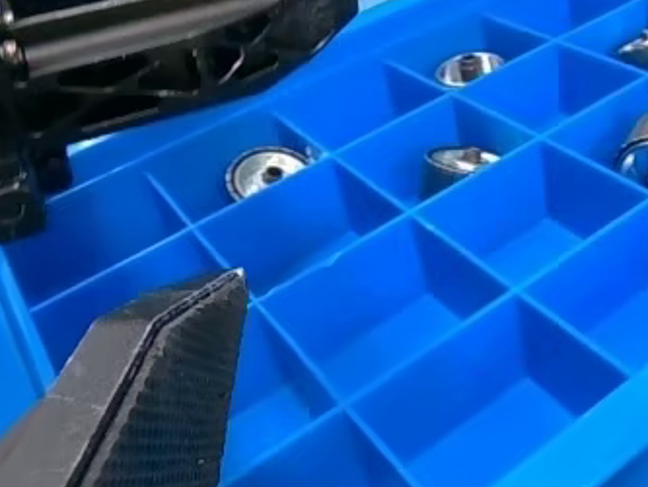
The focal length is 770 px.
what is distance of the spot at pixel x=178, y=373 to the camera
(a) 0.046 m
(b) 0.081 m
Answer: b
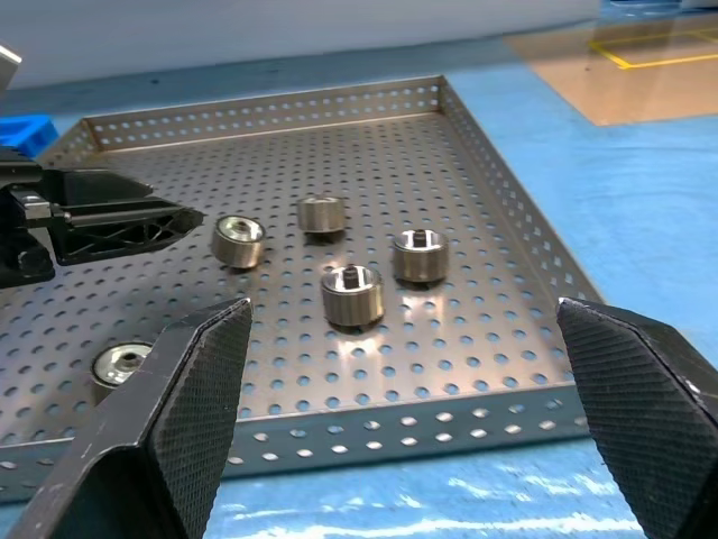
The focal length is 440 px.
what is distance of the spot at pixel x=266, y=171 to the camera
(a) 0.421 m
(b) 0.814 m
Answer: a
